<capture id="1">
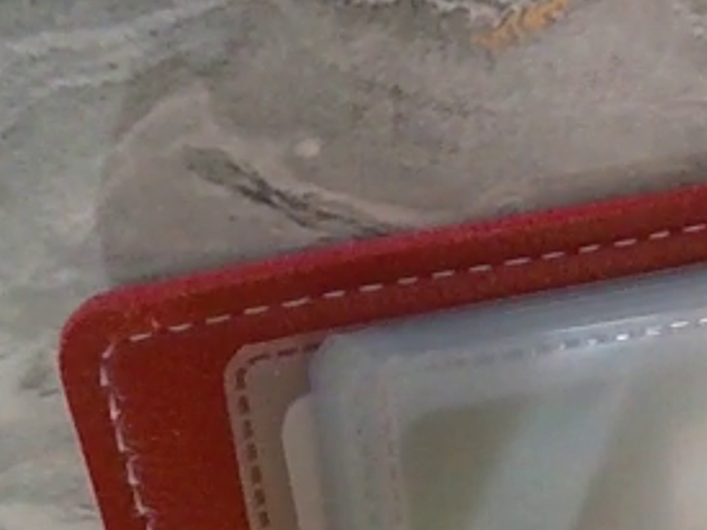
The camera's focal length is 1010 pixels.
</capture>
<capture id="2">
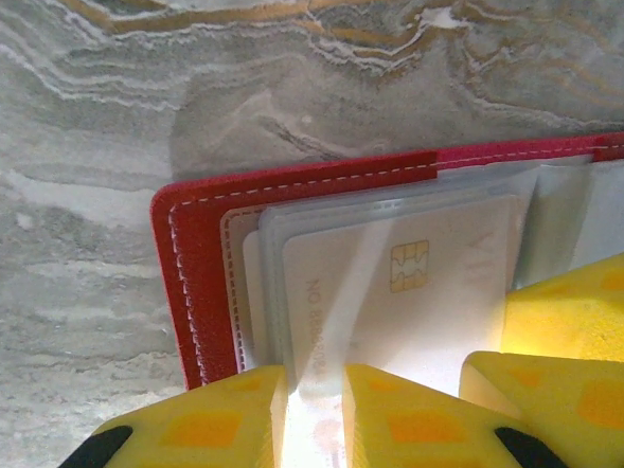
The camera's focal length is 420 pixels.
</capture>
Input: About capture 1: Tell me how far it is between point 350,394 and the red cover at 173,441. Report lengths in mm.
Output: 15
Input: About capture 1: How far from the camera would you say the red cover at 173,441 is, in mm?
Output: 83
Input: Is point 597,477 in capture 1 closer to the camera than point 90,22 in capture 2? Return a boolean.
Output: False
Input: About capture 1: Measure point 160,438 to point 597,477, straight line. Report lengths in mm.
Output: 37
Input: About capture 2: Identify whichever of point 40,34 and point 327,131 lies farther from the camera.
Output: point 327,131
